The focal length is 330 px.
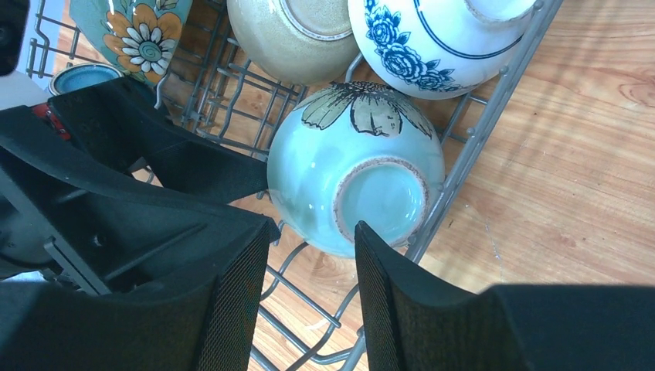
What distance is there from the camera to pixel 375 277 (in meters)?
0.090

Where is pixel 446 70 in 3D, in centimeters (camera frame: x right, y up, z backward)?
(6.6, 6.1, -17.8)

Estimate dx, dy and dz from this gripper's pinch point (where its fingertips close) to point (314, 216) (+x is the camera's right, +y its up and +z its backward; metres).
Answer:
(0.001, 0.001, -0.034)

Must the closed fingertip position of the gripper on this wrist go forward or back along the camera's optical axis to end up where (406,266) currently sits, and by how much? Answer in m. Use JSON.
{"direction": "back", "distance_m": 0.057}

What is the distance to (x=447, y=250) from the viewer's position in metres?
0.245

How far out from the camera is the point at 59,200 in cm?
13.6

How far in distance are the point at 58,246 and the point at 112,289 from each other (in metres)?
0.028

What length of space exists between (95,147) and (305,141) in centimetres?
11.3

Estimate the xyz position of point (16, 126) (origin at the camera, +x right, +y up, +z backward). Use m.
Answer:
(-0.116, 0.022, -0.124)

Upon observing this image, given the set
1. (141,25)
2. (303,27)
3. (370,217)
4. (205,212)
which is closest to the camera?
(205,212)

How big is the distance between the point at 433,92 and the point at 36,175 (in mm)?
202

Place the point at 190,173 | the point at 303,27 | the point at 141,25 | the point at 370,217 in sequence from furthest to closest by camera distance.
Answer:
the point at 141,25, the point at 190,173, the point at 303,27, the point at 370,217

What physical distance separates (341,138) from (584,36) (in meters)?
0.171

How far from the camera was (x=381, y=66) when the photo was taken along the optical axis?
19.8 cm

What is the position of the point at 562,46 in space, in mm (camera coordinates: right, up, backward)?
(153, 88, -210)

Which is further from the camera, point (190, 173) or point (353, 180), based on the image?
point (190, 173)

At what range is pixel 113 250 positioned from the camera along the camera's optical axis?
153 mm

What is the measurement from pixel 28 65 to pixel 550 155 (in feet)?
1.616

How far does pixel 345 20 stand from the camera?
201 mm

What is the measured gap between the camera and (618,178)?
7.81 inches

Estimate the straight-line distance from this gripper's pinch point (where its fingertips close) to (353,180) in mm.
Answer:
35

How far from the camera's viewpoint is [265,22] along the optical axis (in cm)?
20.2

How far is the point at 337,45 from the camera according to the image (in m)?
0.207

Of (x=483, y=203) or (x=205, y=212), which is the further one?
(x=483, y=203)

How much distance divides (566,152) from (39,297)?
257 millimetres

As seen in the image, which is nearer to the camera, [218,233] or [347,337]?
[218,233]

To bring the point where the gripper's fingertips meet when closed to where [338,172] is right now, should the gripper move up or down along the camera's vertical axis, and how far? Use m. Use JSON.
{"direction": "up", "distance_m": 0.025}
